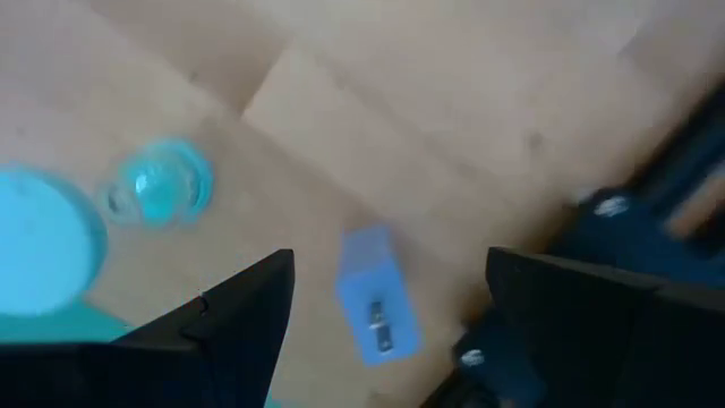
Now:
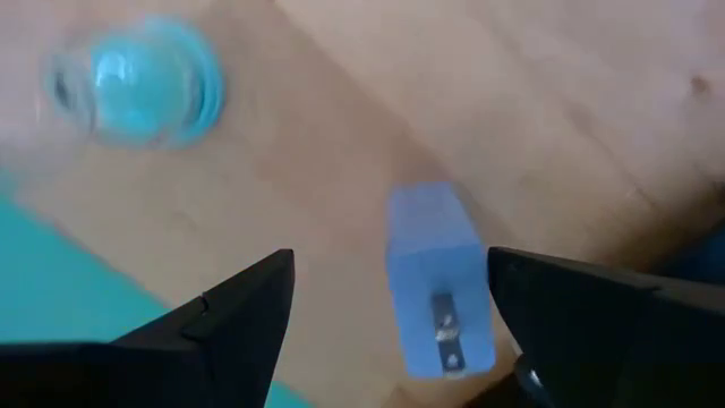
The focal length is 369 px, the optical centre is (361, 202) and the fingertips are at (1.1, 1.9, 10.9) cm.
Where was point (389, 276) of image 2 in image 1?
[337, 293]
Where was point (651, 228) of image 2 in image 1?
[524, 239]
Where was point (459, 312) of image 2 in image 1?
[385, 310]
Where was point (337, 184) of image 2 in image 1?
[300, 236]
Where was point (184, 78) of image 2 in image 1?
[186, 179]
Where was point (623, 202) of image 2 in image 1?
[505, 223]
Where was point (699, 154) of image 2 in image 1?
[547, 184]
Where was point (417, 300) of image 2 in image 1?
[358, 308]
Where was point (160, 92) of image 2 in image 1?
[172, 189]
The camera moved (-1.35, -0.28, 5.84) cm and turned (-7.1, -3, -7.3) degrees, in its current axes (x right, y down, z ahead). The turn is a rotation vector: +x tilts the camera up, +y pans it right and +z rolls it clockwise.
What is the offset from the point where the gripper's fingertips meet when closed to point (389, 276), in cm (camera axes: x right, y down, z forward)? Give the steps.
Same point in image 1: (337, 293)
Lens distortion: small
Corrected for the turn = (337, 293) rotated by (7.1, 3, 7.3) degrees = (348, 243)
Shift in x = 348 - 389 = -41 px
Pixels from centre = 348 - 361 = -13 px
Depth = (focal length * move right - pixels from centre * move ahead) / shift = (369 * (-1.35) - (-13) * 5.84) / (-41) = (-498.15 - (-75.92)) / (-41) = -422.23 / (-41) = 10.3 cm
Right of the camera = (x - centre x) * depth / focal length = (389 - 361) * 10.3 / 369 = 0.8 cm
Down from the camera = (y - centre y) * depth / focal length = (276 - 202) * 10.3 / 369 = 2.1 cm
From the fingertips = (right, down, depth) - fingertips = (0.8, 2.1, 10.3) - (1.1, 1.9, 10.9) = (-0.3, 0.2, -0.6) cm
Would closing now pinch that exact spot? yes
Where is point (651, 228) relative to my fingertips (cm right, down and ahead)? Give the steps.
Same point in image 1: (524, 239)
Lens distortion: small
Corrected for the turn = (524, 239) rotated by (7.1, 3, 7.3) degrees = (543, 216)
Shift in x = 543 - 651 = -108 px
Pixels from centre = 543 - 361 = 182 px
Depth = (focal length * move right - pixels from centre * move ahead) / shift = (369 * (-1.35) - 182 * 5.84) / (-108) = (-498.15 - 1062.88) / (-108) = -1561.03 / (-108) = 14.5 cm
Right of the camera ~ 11.6 cm
Down from the camera ~ 1.0 cm
From the fingertips = (right, down, depth) - fingertips = (11.6, 1.0, 14.5) - (1.1, 1.9, 10.9) = (10.5, -0.9, 3.6) cm
Would closing now pinch that exact spot? no
